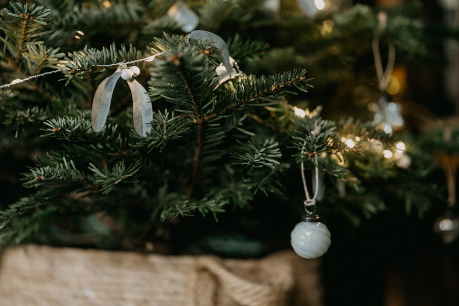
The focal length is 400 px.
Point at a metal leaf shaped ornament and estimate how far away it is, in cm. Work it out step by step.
Location: (137, 101)
Opposite edges: (97, 89), (152, 114)
Apparent span = √((152 − 97)² + (114 − 89)²) = 60 px
Actual span ≈ 6.0 cm
Depth = focal length × actual span / apparent span = 400 × 6.0 / 60 = 40.0 cm
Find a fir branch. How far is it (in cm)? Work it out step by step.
Location: (260, 91)
Opposite edges: (204, 118), (309, 79)
Apparent span = √((309 − 204)² + (118 − 79)²) = 112 px
Actual span ≈ 11.2 cm
Depth = focal length × actual span / apparent span = 400 × 11.2 / 112 = 40.0 cm
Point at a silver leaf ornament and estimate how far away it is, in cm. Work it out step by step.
Location: (103, 100)
Opposite edges: (94, 130), (118, 68)
Apparent span = √((118 − 94)² + (130 − 68)²) = 66 px
Actual span ≈ 6.7 cm
Depth = focal length × actual span / apparent span = 400 × 6.7 / 66 = 40.6 cm
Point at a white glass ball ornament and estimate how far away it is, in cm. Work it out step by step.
Location: (310, 237)
Opposite edges: (309, 258), (311, 215)
Apparent span = √((311 − 309)² + (258 − 215)²) = 43 px
Actual span ≈ 4.7 cm
Depth = focal length × actual span / apparent span = 400 × 4.7 / 43 = 43.7 cm
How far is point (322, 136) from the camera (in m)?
0.423
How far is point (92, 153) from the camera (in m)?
0.434
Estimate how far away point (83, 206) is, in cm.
51.8
